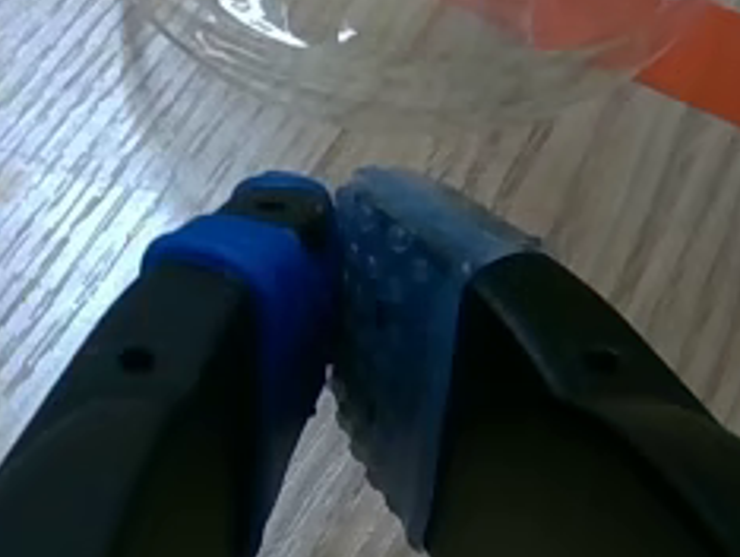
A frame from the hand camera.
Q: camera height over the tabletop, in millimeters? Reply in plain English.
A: The lens's height over the tabletop is 145 millimetres.
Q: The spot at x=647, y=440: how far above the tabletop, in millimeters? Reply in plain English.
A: The spot at x=647, y=440 is 68 millimetres above the tabletop.
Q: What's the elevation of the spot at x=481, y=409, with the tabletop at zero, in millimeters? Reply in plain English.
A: Relative to the tabletop, the height of the spot at x=481, y=409 is 52 millimetres.
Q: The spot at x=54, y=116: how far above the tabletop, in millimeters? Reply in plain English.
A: Measured up from the tabletop, the spot at x=54, y=116 is at 0 millimetres.
